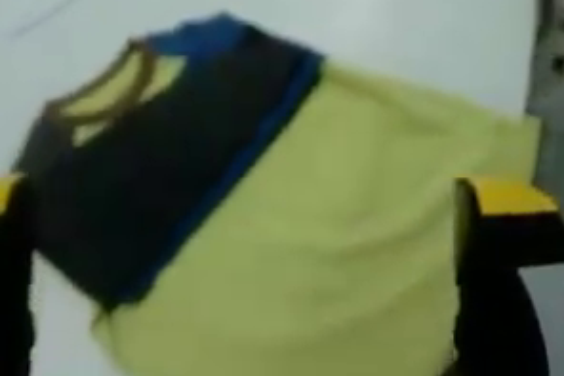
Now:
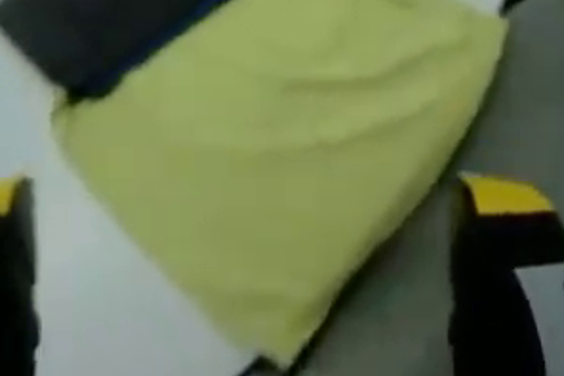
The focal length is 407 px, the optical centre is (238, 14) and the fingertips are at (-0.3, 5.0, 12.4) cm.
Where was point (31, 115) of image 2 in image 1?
[69, 324]
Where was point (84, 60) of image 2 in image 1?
[111, 260]
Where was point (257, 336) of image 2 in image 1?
out of view
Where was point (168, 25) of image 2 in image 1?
[191, 209]
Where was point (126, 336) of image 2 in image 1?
out of view
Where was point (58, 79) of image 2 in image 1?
[88, 287]
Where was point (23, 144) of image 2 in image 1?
[68, 359]
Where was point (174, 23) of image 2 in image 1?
[196, 205]
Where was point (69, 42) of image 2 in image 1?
[90, 241]
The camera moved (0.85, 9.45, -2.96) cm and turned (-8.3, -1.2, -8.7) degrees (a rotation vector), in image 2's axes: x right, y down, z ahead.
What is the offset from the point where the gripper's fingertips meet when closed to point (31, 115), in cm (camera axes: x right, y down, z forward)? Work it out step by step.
Match in image 1: (69, 324)
Lens distortion: too large to triangulate
Depth ≈ 27.8 cm
Right of the camera ≈ -16.0 cm
Down from the camera ≈ 7.8 cm
From the fingertips = (right, down, depth) - fingertips = (-16.0, 7.8, 27.8) - (-0.3, 5.0, 12.4) = (-15.7, 2.8, 15.4) cm
Is that point where the fingertips would close? no
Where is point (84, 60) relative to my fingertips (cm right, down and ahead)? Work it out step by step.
Match in image 1: (111, 260)
Lens distortion: too large to triangulate
Depth ≈ 30.8 cm
Right of the camera ≈ -12.3 cm
Down from the camera ≈ 3.7 cm
From the fingertips = (right, down, depth) - fingertips = (-12.3, 3.7, 30.8) - (-0.3, 5.0, 12.4) = (-12.0, -1.3, 18.4) cm
Is that point where the fingertips would close? no
